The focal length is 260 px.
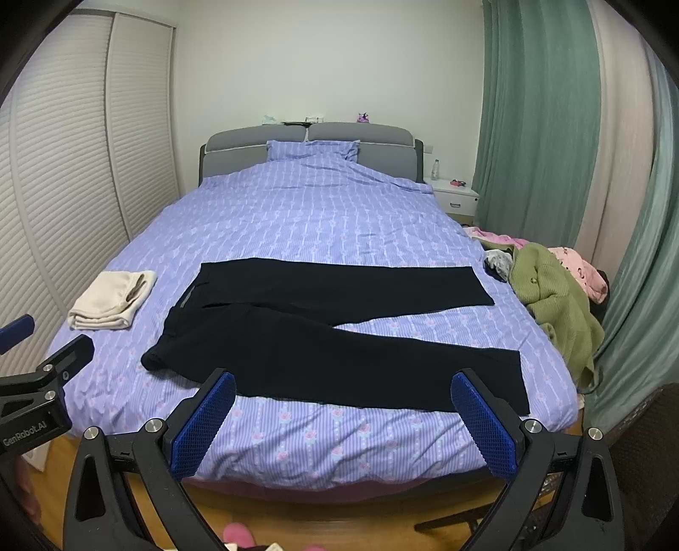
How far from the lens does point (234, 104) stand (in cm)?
174.0

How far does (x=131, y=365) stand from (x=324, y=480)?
0.531 meters

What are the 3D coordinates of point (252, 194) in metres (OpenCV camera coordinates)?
(-0.523, -0.562, 1.368)

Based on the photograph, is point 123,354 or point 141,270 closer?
point 123,354

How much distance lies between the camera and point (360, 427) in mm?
439

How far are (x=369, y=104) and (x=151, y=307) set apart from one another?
2200mm

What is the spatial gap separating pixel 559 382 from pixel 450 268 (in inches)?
20.49

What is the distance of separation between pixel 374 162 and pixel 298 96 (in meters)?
0.938

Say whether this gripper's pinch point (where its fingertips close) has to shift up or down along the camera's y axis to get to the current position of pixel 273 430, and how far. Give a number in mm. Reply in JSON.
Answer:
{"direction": "down", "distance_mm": 222}

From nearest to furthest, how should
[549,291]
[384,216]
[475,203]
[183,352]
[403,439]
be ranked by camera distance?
[403,439] → [183,352] → [549,291] → [384,216] → [475,203]

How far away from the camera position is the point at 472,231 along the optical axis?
1704 mm

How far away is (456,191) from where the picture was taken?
2043 mm

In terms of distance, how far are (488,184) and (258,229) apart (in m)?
1.839

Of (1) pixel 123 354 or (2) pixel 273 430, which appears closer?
(2) pixel 273 430

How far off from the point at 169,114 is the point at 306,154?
1564mm

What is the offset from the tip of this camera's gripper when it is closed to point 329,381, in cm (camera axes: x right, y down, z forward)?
(-2.9, 14.3, 37.6)

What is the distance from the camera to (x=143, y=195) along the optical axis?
159.1cm

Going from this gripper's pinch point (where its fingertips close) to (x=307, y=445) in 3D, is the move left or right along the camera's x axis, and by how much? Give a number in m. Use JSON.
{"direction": "left", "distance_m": 0.068}

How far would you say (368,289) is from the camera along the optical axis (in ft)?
2.416

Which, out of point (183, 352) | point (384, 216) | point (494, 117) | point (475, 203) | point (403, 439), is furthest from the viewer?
point (475, 203)

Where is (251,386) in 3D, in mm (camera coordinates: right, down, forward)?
(-186, 191, 481)

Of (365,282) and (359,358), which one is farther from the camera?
(365,282)

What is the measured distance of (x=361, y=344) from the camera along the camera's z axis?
0.556m

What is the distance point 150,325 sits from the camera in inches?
22.81

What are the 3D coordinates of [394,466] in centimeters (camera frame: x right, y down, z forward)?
(9.5, 32.9, 40.6)

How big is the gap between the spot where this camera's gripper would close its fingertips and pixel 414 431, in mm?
399

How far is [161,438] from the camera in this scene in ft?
0.209
